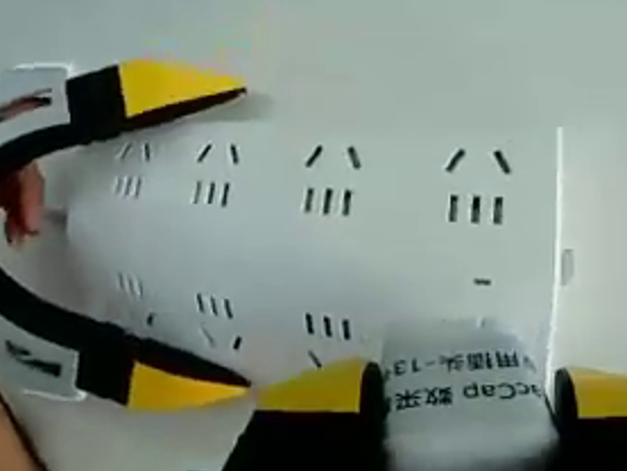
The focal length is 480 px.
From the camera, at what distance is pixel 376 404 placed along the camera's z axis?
3.97 inches

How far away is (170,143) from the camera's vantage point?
179 mm

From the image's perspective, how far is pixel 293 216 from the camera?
0.508 feet

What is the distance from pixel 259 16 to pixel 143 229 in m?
0.10

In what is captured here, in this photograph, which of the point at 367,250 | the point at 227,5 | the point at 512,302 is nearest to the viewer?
the point at 512,302

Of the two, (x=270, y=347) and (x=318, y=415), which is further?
(x=270, y=347)

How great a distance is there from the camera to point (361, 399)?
0.310ft

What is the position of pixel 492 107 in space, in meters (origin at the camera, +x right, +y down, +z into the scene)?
(0.060, -0.043, 0.150)

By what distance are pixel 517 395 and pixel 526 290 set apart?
0.04 meters

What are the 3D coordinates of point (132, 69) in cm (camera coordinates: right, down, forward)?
(-7.1, -5.7, 16.3)

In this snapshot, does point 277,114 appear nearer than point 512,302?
No

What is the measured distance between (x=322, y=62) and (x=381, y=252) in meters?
0.08

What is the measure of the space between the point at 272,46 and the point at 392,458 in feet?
0.51

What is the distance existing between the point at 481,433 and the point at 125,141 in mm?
175

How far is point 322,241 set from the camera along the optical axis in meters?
0.15

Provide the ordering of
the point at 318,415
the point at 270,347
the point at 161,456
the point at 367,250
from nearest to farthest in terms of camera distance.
the point at 318,415
the point at 367,250
the point at 270,347
the point at 161,456

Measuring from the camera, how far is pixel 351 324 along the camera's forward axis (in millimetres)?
149

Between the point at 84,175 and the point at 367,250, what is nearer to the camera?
the point at 367,250

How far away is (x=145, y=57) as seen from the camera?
21.5 centimetres

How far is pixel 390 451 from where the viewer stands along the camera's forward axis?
88mm

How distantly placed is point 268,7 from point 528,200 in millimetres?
131

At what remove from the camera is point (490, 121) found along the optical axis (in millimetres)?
150

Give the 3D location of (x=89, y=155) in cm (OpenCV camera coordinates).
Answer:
(-10.8, -3.2, 20.6)
